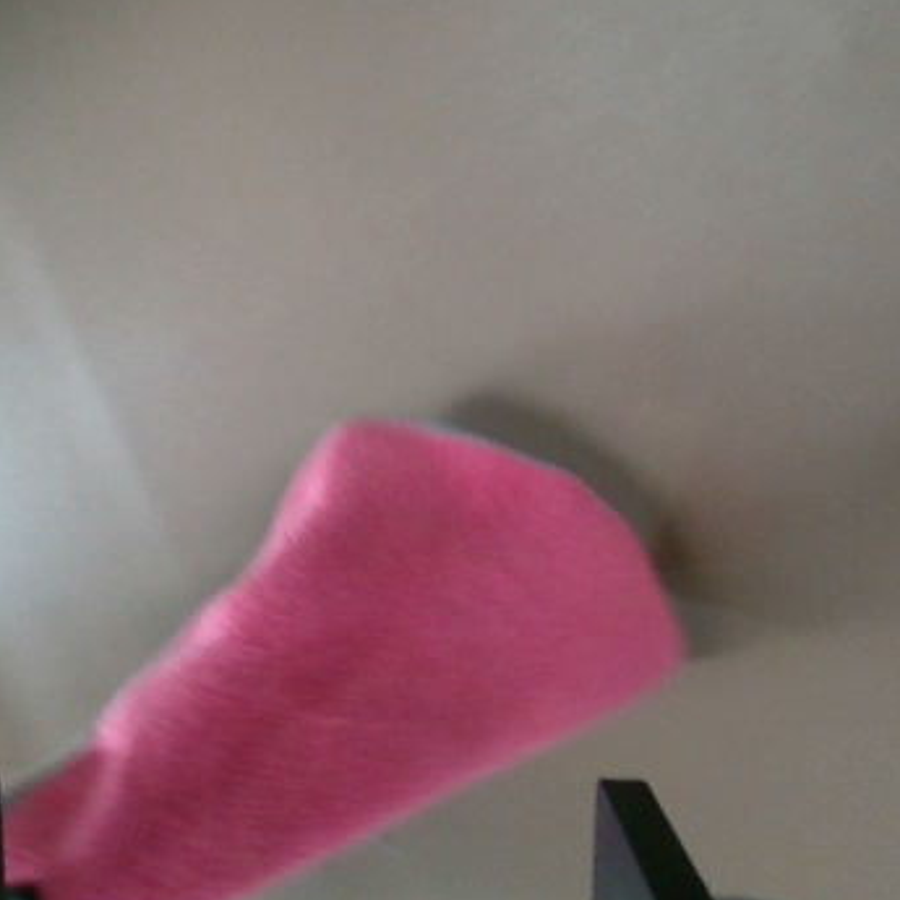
The off-center distance of the towel at (447, 609) from the gripper centerline is 4.2 cm right.
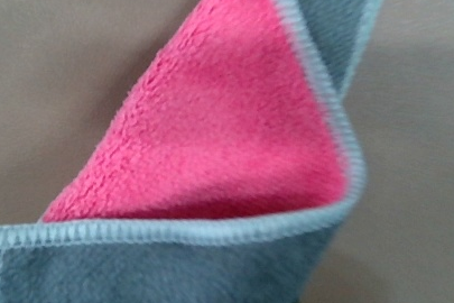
The off-center distance of the towel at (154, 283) from the gripper centerline is 0.4 cm right.
